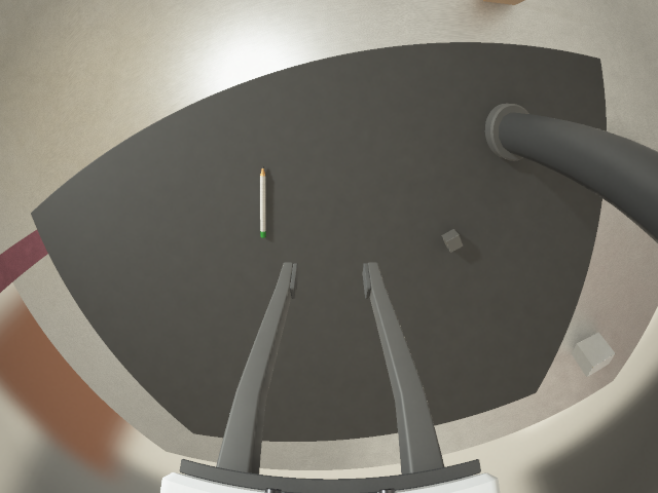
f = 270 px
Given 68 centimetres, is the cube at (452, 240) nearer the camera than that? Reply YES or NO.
YES

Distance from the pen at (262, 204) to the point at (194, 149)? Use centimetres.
14.1

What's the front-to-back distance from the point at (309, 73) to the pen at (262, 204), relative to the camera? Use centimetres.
8.2

